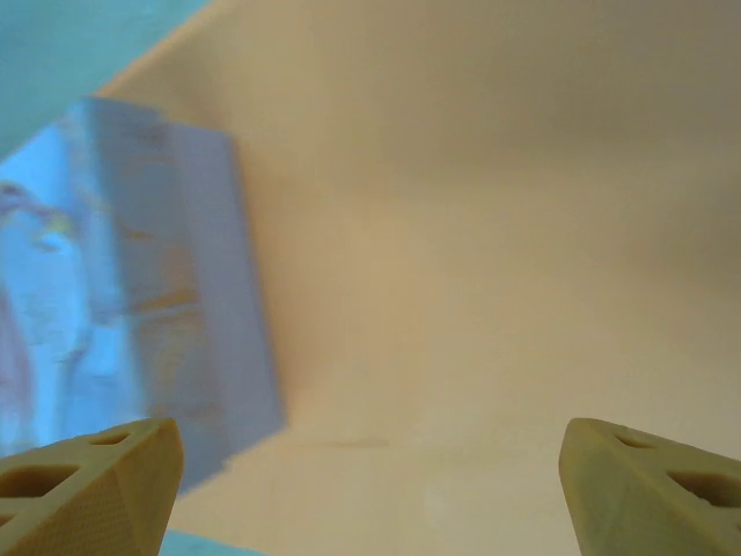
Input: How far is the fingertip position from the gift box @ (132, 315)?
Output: I'd put it at 11.4 centimeters.
